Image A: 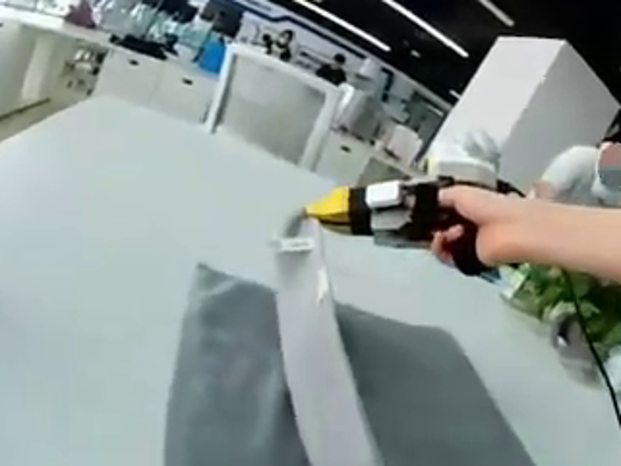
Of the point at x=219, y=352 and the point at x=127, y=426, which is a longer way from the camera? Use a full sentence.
Comparing the point at x=219, y=352 with the point at x=127, y=426, the object at greater depth is the point at x=219, y=352.
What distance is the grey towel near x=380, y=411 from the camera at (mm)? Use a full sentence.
Measured from the camera, the grey towel near x=380, y=411 is 324 millimeters away.
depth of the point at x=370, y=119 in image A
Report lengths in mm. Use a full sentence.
From the lens, the point at x=370, y=119 in image A is about 3620 millimeters away.
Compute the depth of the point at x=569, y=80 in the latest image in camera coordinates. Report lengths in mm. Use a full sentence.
The z-distance from the camera to the point at x=569, y=80 in the latest image is 2945 millimeters.
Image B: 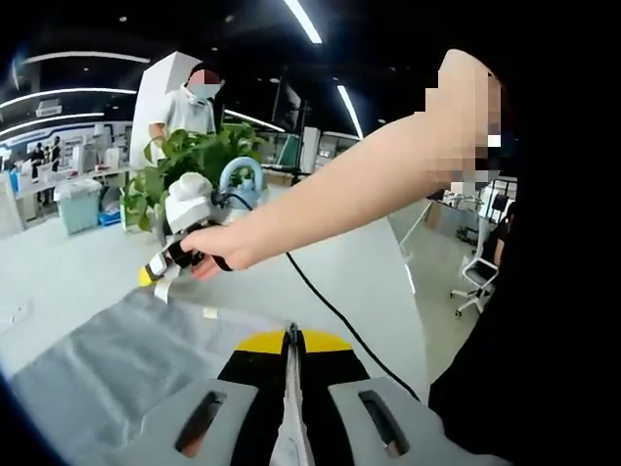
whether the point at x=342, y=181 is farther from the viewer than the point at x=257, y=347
Yep.
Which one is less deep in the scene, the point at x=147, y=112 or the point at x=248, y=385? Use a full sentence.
Of the point at x=147, y=112 and the point at x=248, y=385, nearest the camera position is the point at x=248, y=385.
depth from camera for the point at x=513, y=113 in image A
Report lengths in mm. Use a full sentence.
Seen from the camera, the point at x=513, y=113 in image A lies at a depth of 3127 millimeters.
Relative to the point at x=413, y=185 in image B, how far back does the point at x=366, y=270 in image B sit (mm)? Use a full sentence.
The additional distance from the camera to the point at x=366, y=270 in image B, beyond the point at x=413, y=185 in image B, is 312 millimeters.
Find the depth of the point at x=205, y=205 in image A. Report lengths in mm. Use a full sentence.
The distance from the camera to the point at x=205, y=205 in image A is 589 millimeters.
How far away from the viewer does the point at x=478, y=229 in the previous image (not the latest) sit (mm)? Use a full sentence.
From the look of it, the point at x=478, y=229 in the previous image (not the latest) is 357 millimeters from the camera.
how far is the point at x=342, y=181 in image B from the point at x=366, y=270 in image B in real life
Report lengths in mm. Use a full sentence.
The segment joining the point at x=366, y=270 in image B and the point at x=342, y=181 in image B has a length of 344 millimeters.
